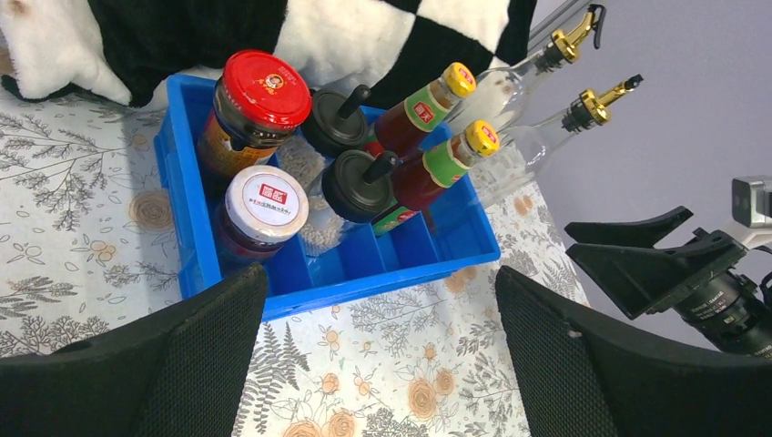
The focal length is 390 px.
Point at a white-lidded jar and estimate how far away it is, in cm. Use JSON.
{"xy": [261, 216], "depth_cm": 28.1}
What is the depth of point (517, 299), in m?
0.126
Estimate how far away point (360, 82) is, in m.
0.470
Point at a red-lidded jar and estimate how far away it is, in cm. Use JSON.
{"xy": [261, 109], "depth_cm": 27.0}
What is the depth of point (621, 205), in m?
0.786
